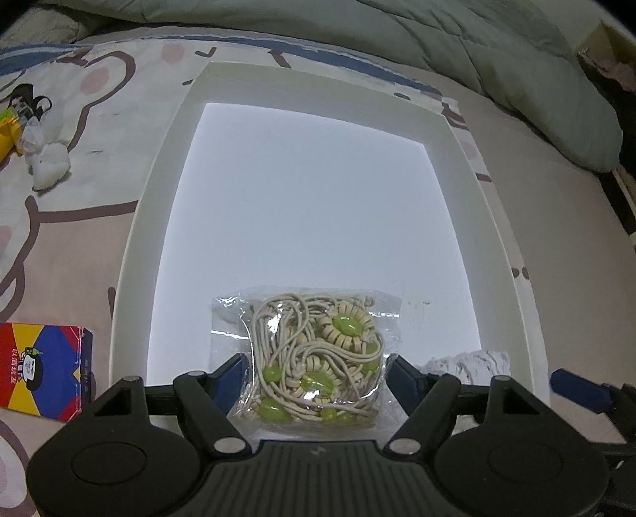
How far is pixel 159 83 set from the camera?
229mm

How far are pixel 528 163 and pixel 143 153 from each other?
2.088 feet

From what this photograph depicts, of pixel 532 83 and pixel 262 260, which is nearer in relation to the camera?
pixel 262 260

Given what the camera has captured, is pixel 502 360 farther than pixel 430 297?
No

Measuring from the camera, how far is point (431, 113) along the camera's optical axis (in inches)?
11.10

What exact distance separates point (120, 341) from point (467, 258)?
28.3cm

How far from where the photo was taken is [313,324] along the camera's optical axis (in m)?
0.151

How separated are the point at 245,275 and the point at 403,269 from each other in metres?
0.126

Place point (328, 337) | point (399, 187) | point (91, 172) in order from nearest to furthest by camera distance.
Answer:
1. point (328, 337)
2. point (91, 172)
3. point (399, 187)

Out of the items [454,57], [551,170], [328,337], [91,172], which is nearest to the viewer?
[328,337]

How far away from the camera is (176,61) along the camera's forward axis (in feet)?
0.774

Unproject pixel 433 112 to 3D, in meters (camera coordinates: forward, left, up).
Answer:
(0.281, -0.132, 0.208)

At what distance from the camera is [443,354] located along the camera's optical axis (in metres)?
0.219

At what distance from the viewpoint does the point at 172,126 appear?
17.0cm

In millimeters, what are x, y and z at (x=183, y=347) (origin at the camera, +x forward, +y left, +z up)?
(166, 83, -34)

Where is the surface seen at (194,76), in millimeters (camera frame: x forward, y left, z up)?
(244, 138, 239)

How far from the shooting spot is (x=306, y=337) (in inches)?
5.84

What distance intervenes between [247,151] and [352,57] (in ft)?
0.992

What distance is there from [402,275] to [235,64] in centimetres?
25.4

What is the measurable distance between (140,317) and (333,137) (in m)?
0.242

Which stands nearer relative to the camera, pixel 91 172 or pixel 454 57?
pixel 91 172

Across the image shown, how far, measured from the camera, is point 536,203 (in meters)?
0.391

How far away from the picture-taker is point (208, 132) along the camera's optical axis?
23.4cm
